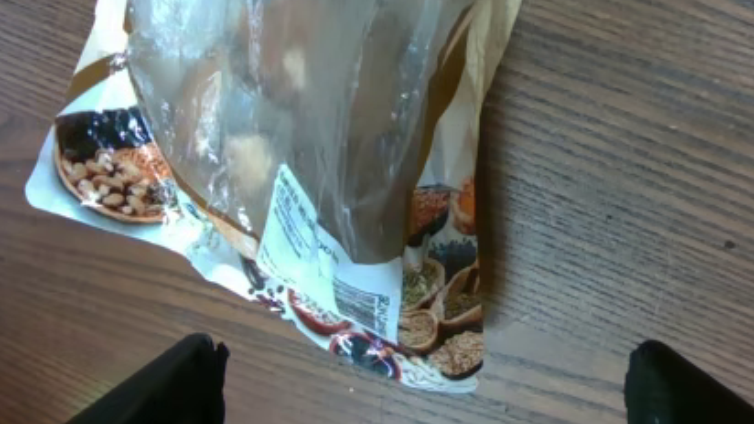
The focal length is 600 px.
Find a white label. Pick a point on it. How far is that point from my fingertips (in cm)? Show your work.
Where the fingertips would meet: pixel (440, 367), depth ≈ 9.5 cm
White label: pixel (355, 289), depth ≈ 13.9 cm
Forward = object depth − fingertip depth = 13.9 − 9.5 = 4.4 cm
Right of the fingertips ≈ -2.0 cm
Down from the fingertips ≈ -0.2 cm
Distance = √(forward² + right² + down²) = √(4.4² + (-2.0)² + (-0.2)²) = 4.8 cm
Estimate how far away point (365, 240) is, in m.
0.131
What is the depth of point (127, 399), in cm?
7.1
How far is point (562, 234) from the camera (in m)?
0.170
